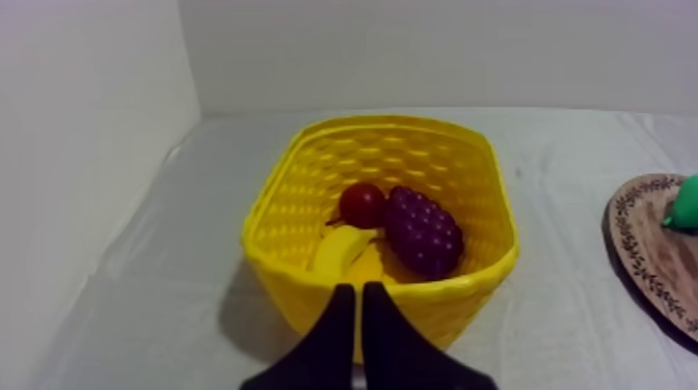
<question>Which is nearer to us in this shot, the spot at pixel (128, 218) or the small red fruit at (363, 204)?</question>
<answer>The small red fruit at (363, 204).</answer>
